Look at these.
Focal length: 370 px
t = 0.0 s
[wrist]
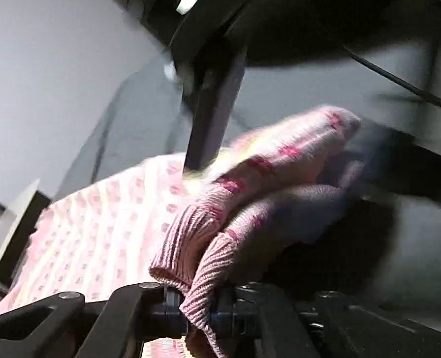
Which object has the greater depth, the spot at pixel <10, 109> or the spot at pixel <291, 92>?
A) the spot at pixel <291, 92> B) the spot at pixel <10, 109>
B
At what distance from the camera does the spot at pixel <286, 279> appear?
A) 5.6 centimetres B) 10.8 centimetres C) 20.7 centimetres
C
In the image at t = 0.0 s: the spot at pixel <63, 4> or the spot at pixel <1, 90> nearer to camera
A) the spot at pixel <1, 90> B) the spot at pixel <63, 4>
A
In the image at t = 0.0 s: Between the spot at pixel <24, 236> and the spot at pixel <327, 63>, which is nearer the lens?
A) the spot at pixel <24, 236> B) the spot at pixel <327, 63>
B
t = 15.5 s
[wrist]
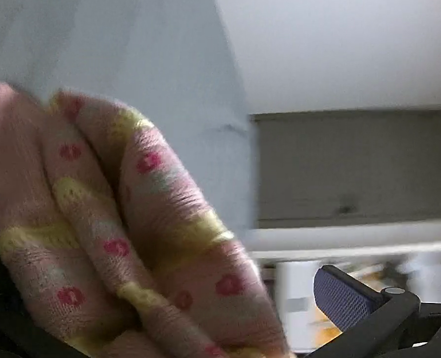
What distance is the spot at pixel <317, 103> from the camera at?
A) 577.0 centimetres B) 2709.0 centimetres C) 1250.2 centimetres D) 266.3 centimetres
D
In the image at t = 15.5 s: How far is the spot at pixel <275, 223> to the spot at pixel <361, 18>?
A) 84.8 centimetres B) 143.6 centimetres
B
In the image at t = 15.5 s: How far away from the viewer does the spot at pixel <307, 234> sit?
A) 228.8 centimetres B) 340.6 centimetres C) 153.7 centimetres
A
